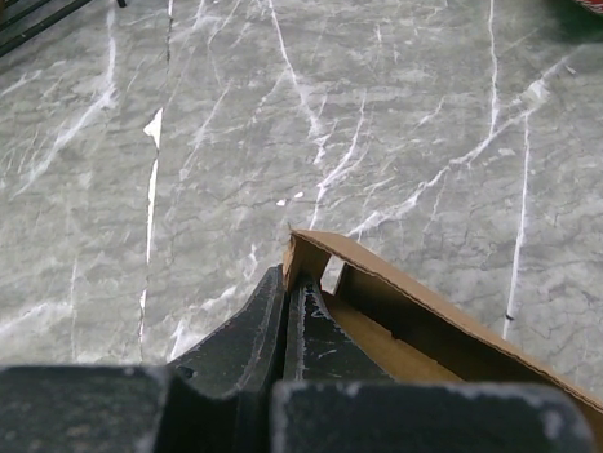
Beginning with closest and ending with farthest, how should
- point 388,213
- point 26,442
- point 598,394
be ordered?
point 26,442 → point 598,394 → point 388,213

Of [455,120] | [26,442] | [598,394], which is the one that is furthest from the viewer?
[455,120]

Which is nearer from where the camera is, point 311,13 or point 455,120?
point 455,120

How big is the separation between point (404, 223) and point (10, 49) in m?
0.26

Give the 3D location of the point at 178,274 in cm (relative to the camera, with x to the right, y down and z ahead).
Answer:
(-6.1, 2.4, 25.2)

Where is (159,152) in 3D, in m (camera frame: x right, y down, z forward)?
(-0.080, -0.042, 0.287)

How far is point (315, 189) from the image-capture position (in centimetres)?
27.5

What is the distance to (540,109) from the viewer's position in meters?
0.30

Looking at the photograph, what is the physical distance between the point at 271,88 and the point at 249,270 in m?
0.12

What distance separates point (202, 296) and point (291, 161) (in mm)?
90

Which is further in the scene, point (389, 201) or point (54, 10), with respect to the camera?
point (54, 10)

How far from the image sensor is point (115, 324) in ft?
0.79

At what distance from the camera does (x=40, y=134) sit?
29.4 centimetres

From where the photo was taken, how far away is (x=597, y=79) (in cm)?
31.1

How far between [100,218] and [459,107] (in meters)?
0.21

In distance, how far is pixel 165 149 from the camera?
289mm

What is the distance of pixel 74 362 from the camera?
23.3 cm

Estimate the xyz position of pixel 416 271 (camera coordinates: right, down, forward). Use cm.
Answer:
(5.8, 2.3, 25.2)

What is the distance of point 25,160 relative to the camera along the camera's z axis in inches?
11.24

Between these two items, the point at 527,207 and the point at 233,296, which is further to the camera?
the point at 527,207

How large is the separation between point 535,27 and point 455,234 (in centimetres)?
17.4

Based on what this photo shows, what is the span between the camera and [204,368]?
0.257ft

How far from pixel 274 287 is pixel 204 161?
0.566ft
